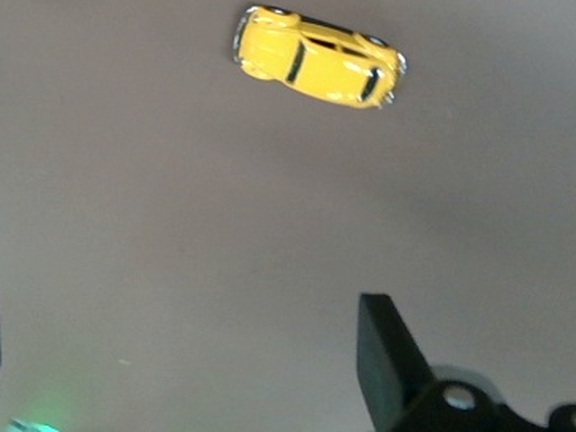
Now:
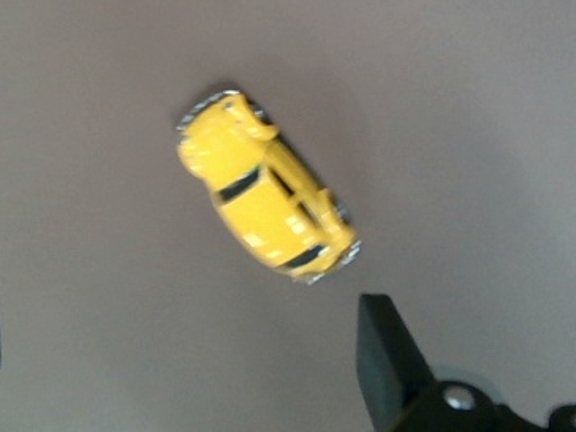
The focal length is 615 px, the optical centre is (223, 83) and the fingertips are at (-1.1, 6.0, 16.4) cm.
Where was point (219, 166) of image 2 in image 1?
[276, 62]
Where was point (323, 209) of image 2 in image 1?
[362, 45]
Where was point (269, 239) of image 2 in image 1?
[341, 89]
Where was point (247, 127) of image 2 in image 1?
[277, 22]
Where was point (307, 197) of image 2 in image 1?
[345, 42]
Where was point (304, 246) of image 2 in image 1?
[365, 75]
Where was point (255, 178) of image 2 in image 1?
[303, 50]
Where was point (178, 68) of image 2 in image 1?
[208, 18]
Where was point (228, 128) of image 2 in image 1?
[265, 32]
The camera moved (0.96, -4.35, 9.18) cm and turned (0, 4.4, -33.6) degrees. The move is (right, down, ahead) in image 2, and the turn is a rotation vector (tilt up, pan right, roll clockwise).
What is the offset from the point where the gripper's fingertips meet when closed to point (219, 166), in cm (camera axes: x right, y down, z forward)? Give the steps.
Same point in image 1: (276, 62)
Lens distortion: small
With the camera's turn undone = (276, 62) rotated by (0, -4.4, 33.6) degrees = (234, 81)
Parallax in y = 81 − 166 = -85 px
Pixels from centre = 81 − 83 = -2 px
Depth = (focal length × move down − pixels from centre × move ahead) / parallax = (615 × (-4.35) − (-2) × 9.18) / (-85) = (-2675.25 − (-18.36)) / (-85) = -2656.89 / (-85) = 31.3 cm
Right of the camera = (x − centre x) × depth / focal length = (219 − 223) × 31.3 / 615 = -0.2 cm
Down from the camera = (y − centre y) × depth / focal length = (166 − 83) × 31.3 / 615 = 4.2 cm
Offset = (right, down, depth) − fingertips = (-0.2, 4.2, 31.3) − (-1.1, 6.0, 16.4) = (0.9, -1.8, 14.9) cm
Would closing now pinch that exact spot? no
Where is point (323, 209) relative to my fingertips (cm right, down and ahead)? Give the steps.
Same point in image 1: (362, 45)
Lens distortion: small
With the camera's turn undone = (362, 45) rotated by (0, -4.4, 33.6) degrees = (314, 114)
Parallax in y = 114 − 209 = -95 px
Pixels from centre = 114 − 83 = 31 px
Depth = (focal length × move down − pixels from centre × move ahead) / parallax = (615 × (-4.35) − 31 × 9.18) / (-95) = (-2675.25 − 284.58) / (-95) = -2959.83 / (-95) = 31.2 cm
Right of the camera = (x − centre x) × depth / focal length = (323 − 223) × 31.2 / 615 = 5.1 cm
Down from the camera = (y − centre y) × depth / focal length = (209 − 83) × 31.2 / 615 = 6.4 cm
Offset = (right, down, depth) − fingertips = (5.1, 6.4, 31.2) − (-1.1, 6.0, 16.4) = (6.2, 0.4, 14.8) cm
Would closing now pinch that exact spot? no
